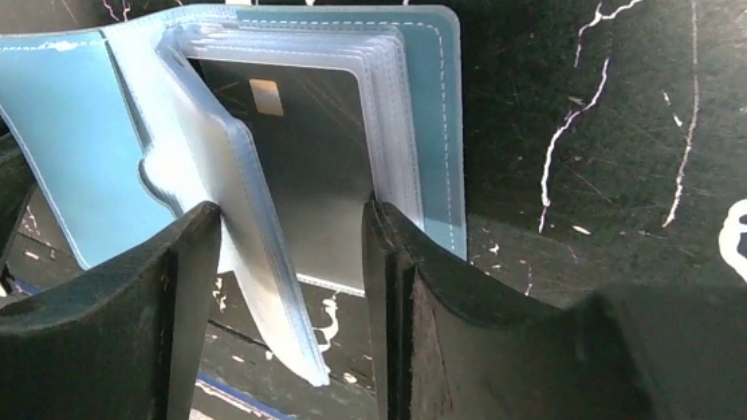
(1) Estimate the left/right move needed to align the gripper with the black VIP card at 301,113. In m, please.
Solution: 0.004 to the right
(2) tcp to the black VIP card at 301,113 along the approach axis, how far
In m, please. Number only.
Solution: 0.014
